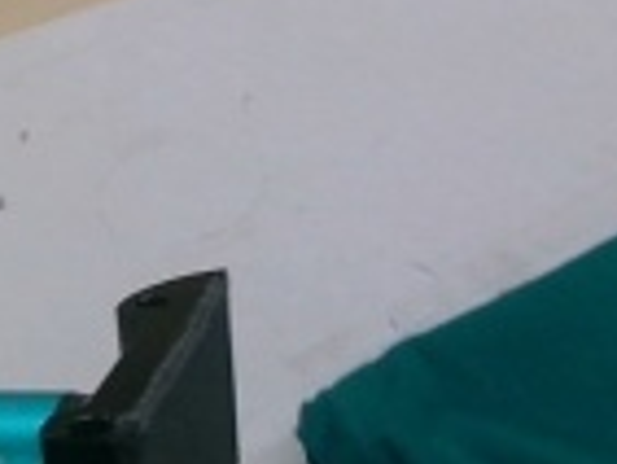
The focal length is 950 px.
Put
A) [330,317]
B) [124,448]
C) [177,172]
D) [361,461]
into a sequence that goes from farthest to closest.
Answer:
[177,172] > [330,317] > [361,461] > [124,448]

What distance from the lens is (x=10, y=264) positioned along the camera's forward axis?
0.268 meters

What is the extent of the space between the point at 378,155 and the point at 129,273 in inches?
3.24

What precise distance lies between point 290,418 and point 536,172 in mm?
109

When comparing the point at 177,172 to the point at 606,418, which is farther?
the point at 177,172

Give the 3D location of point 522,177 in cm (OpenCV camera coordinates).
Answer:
(6.2, -1.6, 27.4)

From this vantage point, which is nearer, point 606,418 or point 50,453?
point 50,453

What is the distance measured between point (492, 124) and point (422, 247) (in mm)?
60

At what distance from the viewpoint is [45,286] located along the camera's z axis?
0.260 metres

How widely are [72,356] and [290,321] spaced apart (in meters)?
0.055

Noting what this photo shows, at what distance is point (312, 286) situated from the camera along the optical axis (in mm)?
249

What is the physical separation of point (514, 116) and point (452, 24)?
0.192 feet

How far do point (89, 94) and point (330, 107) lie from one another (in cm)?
8.2

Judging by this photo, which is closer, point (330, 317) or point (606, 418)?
point (606, 418)

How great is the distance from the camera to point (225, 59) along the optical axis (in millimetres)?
338

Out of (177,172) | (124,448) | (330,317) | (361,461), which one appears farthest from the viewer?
(177,172)

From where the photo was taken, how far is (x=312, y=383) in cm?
22.5

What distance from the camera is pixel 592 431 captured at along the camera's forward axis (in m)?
0.199

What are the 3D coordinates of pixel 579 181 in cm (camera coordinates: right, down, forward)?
(7.8, -1.4, 27.0)

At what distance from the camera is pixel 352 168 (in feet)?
0.936

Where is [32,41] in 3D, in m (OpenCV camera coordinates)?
(-0.098, -0.067, 0.359)

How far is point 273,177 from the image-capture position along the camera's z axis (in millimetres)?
286

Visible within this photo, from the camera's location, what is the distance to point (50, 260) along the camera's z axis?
0.879 ft
